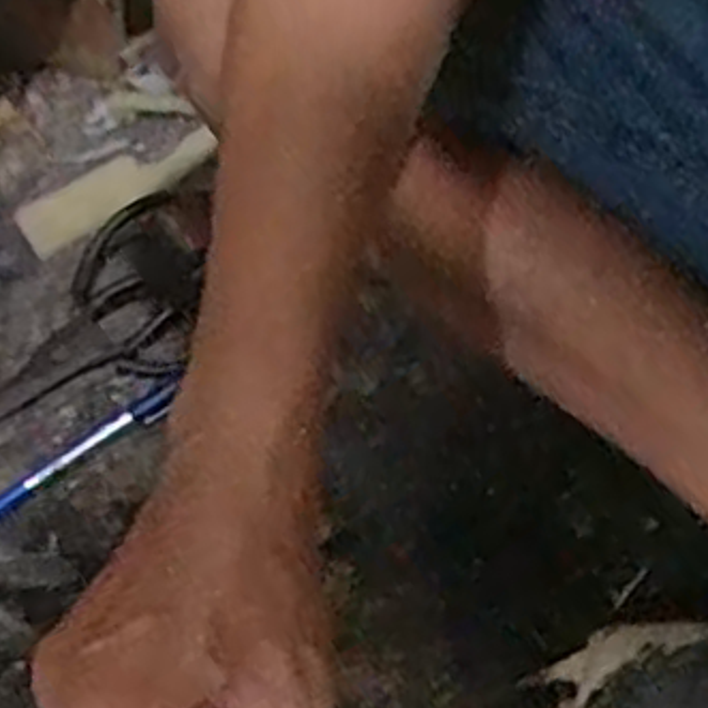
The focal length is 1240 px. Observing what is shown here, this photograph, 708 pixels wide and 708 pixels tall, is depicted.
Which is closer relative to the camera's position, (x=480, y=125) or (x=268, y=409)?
(x=268, y=409)

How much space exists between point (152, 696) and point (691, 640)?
285 millimetres

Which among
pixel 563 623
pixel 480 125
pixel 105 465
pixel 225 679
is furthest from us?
pixel 105 465

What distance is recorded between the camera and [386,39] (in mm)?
355

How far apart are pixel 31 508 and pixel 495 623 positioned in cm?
25.2

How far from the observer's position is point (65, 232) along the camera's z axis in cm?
77.8

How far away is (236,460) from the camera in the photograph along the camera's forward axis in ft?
1.162

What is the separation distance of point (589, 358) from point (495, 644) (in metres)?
0.199

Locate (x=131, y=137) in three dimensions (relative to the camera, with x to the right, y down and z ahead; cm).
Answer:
(-14.2, -13.8, 81.1)

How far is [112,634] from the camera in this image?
34.4cm

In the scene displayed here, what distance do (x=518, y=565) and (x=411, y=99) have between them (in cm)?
31.8

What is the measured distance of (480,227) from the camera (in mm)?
454

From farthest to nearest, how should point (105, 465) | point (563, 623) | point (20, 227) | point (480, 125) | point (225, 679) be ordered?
point (20, 227), point (105, 465), point (563, 623), point (480, 125), point (225, 679)

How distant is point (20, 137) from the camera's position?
837mm

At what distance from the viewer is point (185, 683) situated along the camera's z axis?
0.338m

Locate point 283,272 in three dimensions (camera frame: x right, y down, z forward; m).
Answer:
(-0.020, -0.023, 0.361)

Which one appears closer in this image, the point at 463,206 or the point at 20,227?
the point at 463,206

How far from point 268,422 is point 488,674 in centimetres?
30.1

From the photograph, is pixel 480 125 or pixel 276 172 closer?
pixel 276 172

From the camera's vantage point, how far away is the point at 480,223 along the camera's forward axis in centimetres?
45.3

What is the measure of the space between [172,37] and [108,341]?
232mm

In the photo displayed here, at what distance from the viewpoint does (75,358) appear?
0.709 m

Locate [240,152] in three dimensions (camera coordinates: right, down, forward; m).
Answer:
(-0.033, -0.058, 0.365)
